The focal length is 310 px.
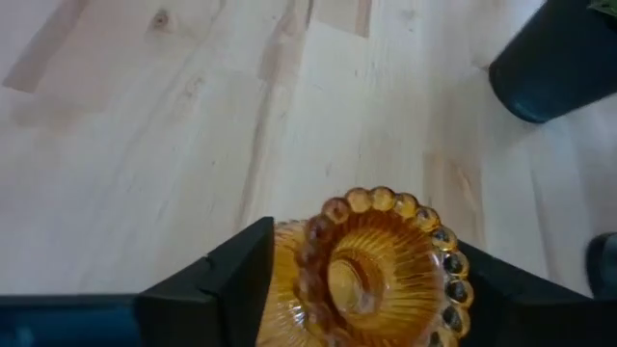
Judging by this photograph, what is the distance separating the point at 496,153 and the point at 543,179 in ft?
0.143

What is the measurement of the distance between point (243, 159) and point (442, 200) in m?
0.128

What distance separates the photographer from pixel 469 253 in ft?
0.259

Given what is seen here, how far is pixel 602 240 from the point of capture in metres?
0.218

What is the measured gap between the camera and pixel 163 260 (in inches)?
5.62

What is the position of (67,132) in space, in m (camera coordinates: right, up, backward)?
(-0.118, 0.021, -0.150)

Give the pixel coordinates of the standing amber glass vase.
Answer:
(371, 270)

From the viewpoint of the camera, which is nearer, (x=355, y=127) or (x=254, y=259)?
(x=254, y=259)

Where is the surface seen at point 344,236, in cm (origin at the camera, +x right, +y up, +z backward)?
(0.9, -1.7, -8.6)

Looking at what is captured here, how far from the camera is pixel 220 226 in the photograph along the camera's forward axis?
0.510ft

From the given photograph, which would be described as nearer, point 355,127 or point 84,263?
point 84,263

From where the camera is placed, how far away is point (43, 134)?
5.76 inches

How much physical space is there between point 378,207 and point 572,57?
197 millimetres

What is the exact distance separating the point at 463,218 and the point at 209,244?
0.156m

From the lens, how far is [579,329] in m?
0.044

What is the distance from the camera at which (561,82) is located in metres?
0.206

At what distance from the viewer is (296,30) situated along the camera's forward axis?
216 mm

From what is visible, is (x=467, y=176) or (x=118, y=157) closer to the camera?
(x=118, y=157)
